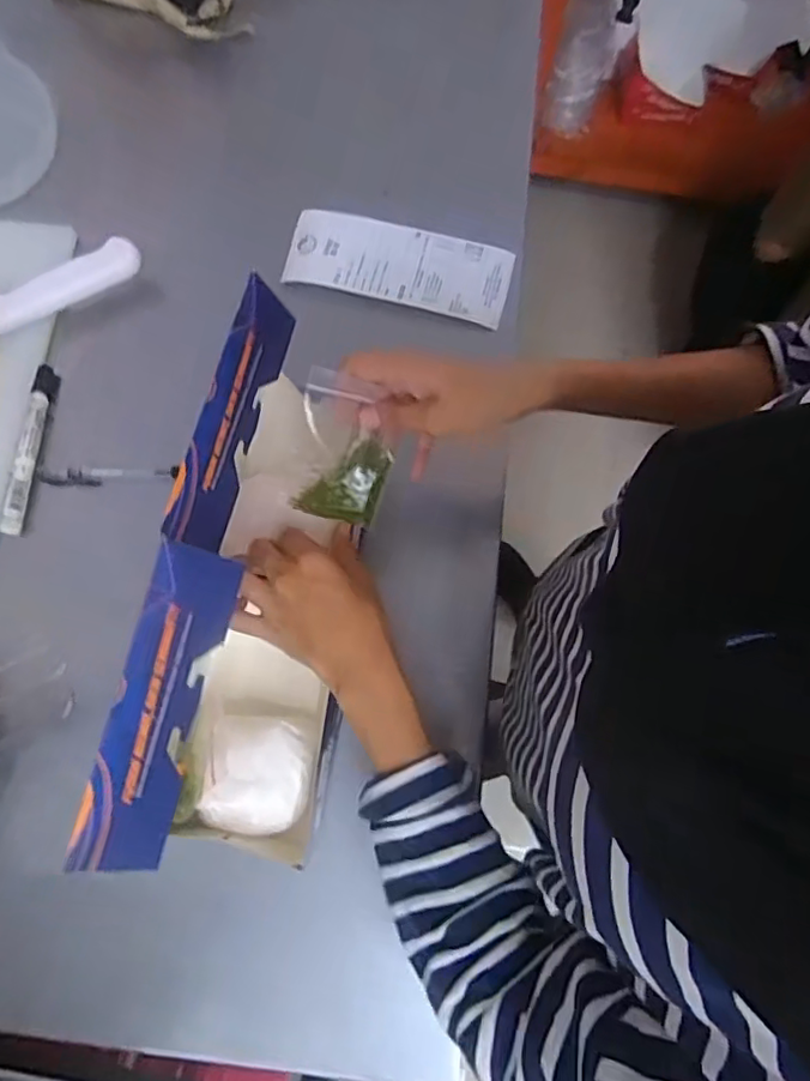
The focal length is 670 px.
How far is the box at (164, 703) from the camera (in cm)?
42.5
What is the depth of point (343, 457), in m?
0.424
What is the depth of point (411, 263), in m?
0.582
